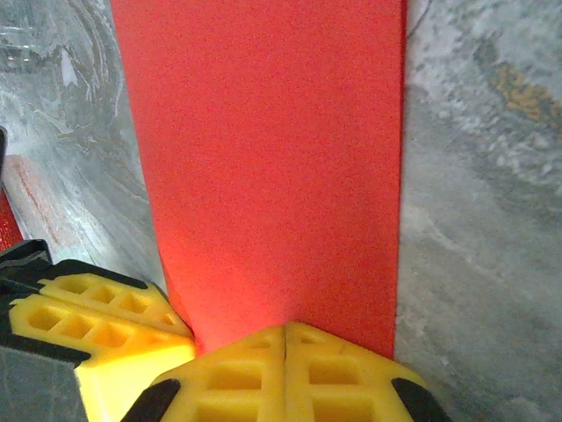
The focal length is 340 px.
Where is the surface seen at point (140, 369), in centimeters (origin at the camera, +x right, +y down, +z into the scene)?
(-4.8, 5.3, 11.4)

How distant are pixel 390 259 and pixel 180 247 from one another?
3.34 inches

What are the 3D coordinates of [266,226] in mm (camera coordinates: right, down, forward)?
(-4, 4, 91)

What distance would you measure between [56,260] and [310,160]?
1.014 ft

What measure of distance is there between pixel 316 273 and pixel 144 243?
0.100 m

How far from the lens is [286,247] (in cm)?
8.7

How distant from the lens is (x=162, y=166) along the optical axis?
12.4 cm

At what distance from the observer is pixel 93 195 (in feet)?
0.615

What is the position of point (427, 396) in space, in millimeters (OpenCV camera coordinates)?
(25, 31, 57)

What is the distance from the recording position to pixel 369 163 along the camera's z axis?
66 millimetres

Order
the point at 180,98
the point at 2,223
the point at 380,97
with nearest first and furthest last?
the point at 380,97, the point at 180,98, the point at 2,223

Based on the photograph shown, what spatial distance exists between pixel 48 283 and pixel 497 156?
0.153 metres

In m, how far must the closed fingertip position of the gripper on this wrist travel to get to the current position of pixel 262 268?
0.021

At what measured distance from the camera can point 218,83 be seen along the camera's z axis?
0.091m

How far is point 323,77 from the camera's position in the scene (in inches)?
2.69

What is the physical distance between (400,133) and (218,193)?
59 millimetres

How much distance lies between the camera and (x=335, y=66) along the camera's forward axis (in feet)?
0.216

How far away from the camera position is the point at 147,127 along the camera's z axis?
124 mm

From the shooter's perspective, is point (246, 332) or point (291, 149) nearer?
point (291, 149)

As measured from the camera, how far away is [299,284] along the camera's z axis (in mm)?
87

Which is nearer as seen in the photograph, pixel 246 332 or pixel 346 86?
pixel 346 86

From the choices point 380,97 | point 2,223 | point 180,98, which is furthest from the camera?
point 2,223

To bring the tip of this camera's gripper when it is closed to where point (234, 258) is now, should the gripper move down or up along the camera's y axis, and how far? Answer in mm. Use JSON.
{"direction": "up", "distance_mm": 21}

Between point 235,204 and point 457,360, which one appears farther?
point 235,204

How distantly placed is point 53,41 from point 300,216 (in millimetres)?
179

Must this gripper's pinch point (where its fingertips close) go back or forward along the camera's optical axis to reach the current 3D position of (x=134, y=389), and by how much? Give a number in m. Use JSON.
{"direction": "forward", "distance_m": 0.021}

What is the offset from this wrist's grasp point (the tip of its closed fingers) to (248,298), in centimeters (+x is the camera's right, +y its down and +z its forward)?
(-1.1, -0.9, 1.1)
